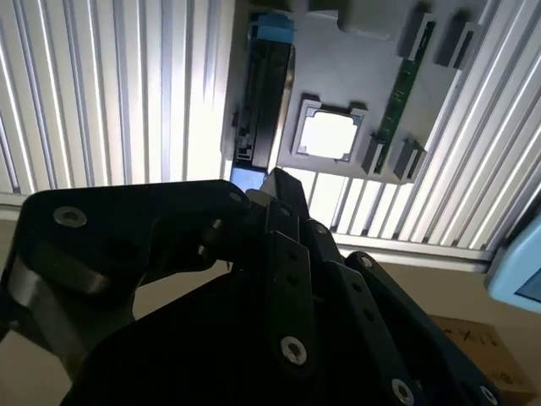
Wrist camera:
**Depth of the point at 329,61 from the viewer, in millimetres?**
Roughly 294 mm

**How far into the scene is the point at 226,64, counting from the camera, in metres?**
Roughly 0.302 m

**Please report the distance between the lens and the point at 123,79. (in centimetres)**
Roughly 30.6 cm

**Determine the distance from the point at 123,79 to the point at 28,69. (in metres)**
Roughly 0.085 m

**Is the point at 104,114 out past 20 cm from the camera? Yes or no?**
Yes

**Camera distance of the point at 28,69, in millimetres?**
Roughly 300 mm

